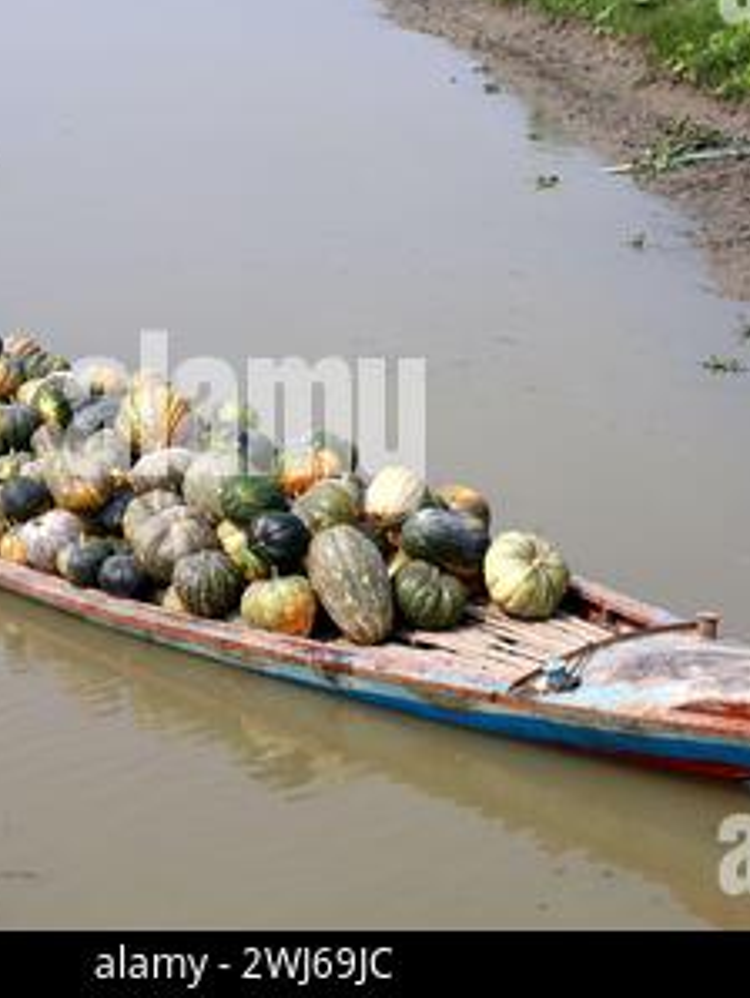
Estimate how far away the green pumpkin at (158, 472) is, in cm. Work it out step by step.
Opposite edges: (130, 470), (189, 467)
True span ≈ 32.7 cm
Apparent span = sqrt((189 - 130)^2 + (470 - 467)^2) = 59 px
Focal length ≈ 1700 px
Distance = focal length * true span / apparent span = 1700 * 32.7 / 59 = 942.2 cm
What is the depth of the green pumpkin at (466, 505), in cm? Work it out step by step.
Opposite edges: (434, 489), (491, 517)
True span ≈ 34.1 cm
Apparent span = sqrt((491 - 434)^2 + (517 - 489)^2) = 64 px
Distance = focal length * true span / apparent span = 1700 * 34.1 / 64 = 905.8 cm
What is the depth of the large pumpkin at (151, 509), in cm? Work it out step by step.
Opposite edges: (123, 535), (180, 497)
True span ≈ 37.5 cm
Apparent span = sqrt((180 - 123)^2 + (535 - 497)^2) = 69 px
Distance = focal length * true span / apparent span = 1700 * 37.5 / 69 = 923.9 cm
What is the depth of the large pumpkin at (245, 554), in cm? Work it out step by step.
Opposite edges: (222, 521), (261, 578)
True span ≈ 35.8 cm
Apparent span = sqrt((261 - 222)^2 + (578 - 521)^2) = 69 px
Distance = focal length * true span / apparent span = 1700 * 35.8 / 69 = 882.0 cm
